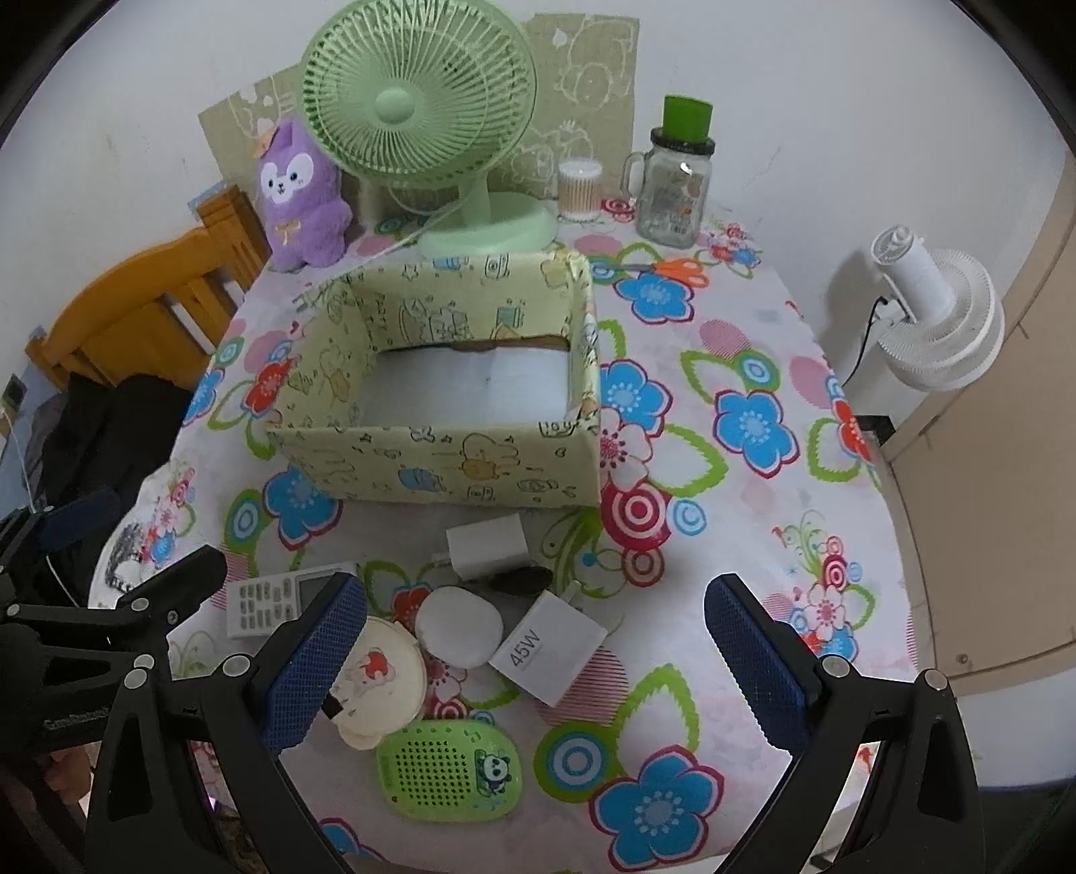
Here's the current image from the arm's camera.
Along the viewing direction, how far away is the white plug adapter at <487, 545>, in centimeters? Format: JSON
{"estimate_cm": 23.4}
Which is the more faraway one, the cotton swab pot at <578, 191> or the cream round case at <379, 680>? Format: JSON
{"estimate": "cotton swab pot"}
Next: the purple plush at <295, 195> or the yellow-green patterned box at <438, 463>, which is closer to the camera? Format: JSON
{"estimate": "yellow-green patterned box"}
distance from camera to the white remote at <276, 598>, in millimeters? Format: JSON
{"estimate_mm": 236}
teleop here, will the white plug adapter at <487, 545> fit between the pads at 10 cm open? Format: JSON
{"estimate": true}
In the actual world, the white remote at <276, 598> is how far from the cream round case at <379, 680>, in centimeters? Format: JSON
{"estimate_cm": 10.6}
